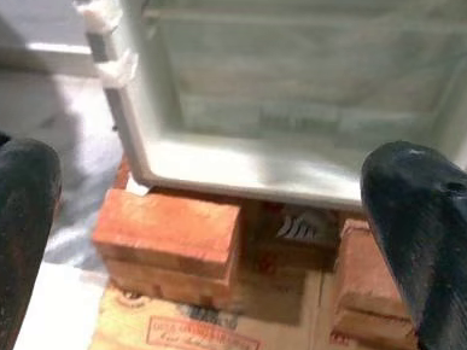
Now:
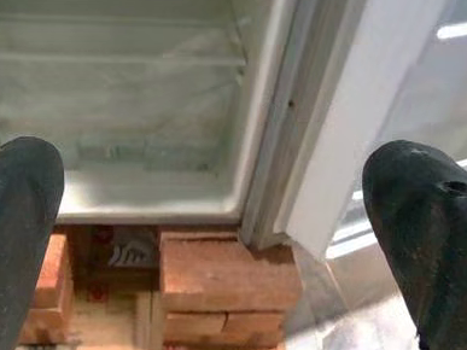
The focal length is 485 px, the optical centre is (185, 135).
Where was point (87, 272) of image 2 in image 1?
[254, 239]
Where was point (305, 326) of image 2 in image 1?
out of view
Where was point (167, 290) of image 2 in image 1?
[347, 287]
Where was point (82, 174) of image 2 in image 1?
[262, 145]
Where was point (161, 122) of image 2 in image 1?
[360, 95]
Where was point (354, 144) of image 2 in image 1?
out of view
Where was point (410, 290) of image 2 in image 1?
on the gripper
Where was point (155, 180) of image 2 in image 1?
[343, 159]
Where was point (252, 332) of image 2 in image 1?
hidden
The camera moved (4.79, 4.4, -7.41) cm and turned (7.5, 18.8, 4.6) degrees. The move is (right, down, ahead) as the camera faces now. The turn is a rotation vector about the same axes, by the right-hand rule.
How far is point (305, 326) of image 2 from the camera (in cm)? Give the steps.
In image 1: out of view, so can't triangulate
Depth ~ 87.0 cm
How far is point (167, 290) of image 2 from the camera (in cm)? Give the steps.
In image 1: (347, 287)
Lens distortion: small
With the camera's turn undone = (347, 287) rotated by (-7.5, -18.8, -4.6) degrees = (200, 342)
Parallax in y = 342 - 290 = 52 px
Pixels from centre = 342 - 135 = 207 px
Depth = (focal length * move down - pixels from centre * move ahead) / parallax = (485 * 4.4 - 207 * (-7.41)) / 52 = (2134 - (-1533.87)) / 52 = 3667.87 / 52 = 70.5 cm
